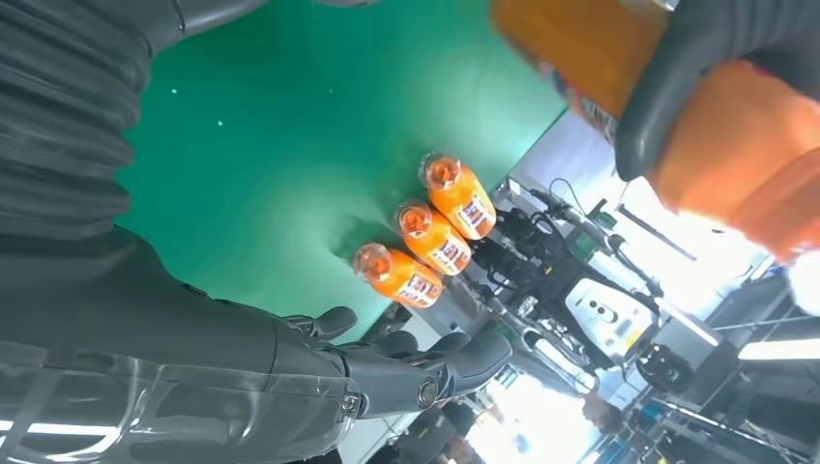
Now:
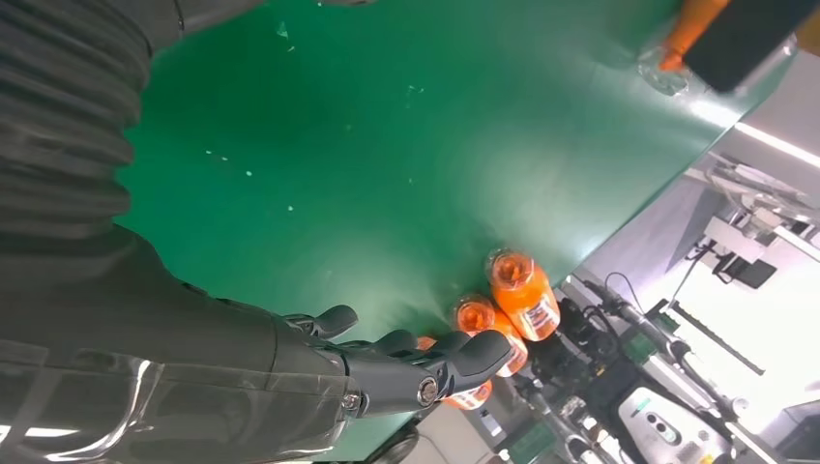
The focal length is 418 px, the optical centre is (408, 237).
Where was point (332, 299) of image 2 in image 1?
[278, 210]
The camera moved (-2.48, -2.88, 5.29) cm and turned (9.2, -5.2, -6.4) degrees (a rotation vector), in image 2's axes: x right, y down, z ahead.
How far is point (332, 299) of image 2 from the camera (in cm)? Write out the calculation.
Same point in image 1: (278, 210)
Lens distortion: small
Without the rotation = (278, 210) rotated by (-9.2, 5.2, 6.4) degrees = (319, 265)
Disparity in y = 265 - 299 = -34 px
Pixels from centre = 265 - 237 = 28 px
Depth = (focal length * move down - pixels from centre * move ahead) / disparity = (418 * (-2.88) - 28 * 5.29) / (-34) = (-1203.84 - 148.12) / (-34) = -1351.96 / (-34) = 39.8 cm
